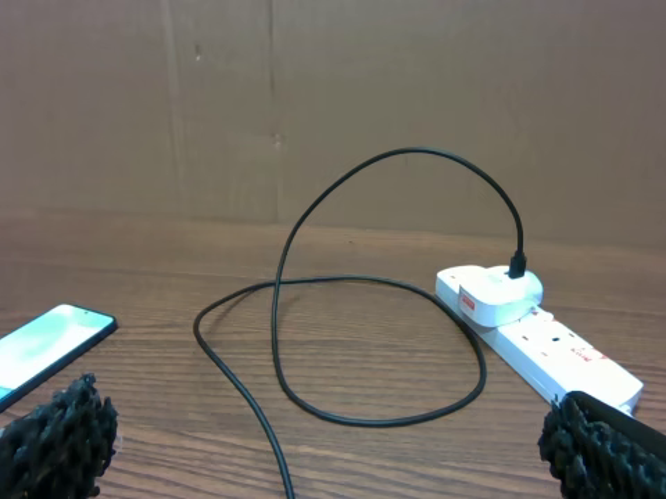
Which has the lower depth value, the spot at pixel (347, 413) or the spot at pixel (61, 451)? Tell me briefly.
Should be the spot at pixel (61, 451).
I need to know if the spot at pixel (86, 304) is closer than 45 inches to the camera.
Yes.
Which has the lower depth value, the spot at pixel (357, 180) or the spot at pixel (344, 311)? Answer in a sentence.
The closer one is the spot at pixel (344, 311).
